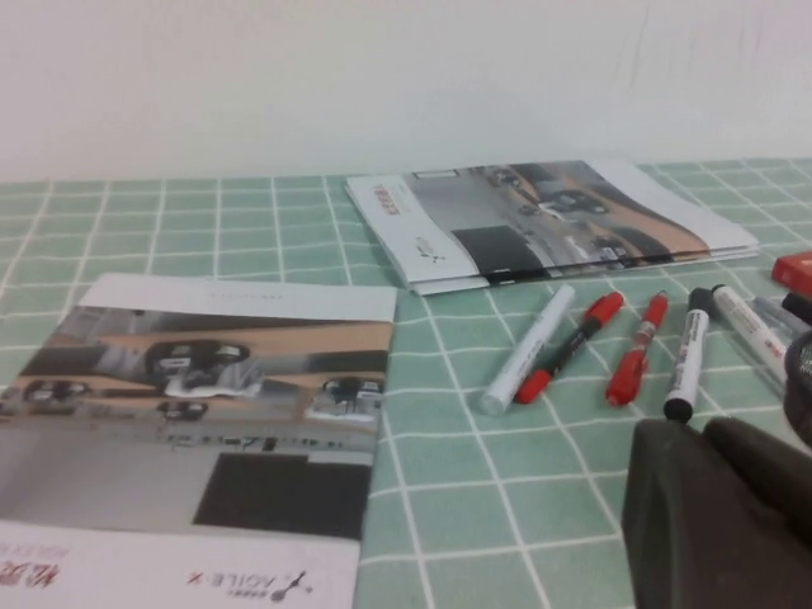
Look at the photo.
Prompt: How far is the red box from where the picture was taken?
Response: About 0.570 metres.

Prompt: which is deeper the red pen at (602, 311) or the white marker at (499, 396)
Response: The red pen.

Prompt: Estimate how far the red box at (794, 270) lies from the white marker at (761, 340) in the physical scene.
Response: About 0.114 metres.

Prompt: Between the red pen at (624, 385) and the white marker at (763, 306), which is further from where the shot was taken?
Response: The white marker.

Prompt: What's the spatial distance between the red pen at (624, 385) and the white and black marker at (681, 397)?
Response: About 0.032 metres.

